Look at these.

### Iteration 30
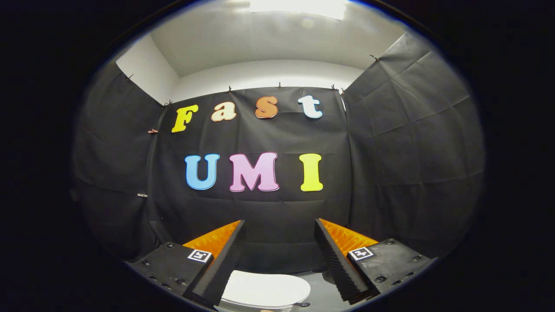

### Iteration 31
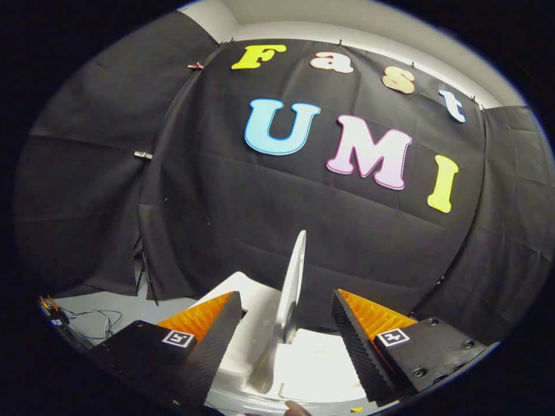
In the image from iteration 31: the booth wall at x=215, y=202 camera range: 84.4 cm
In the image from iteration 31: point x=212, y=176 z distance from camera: 83.6 cm
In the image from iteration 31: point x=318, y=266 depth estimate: 75.6 cm
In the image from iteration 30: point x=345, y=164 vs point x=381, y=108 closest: point x=381, y=108
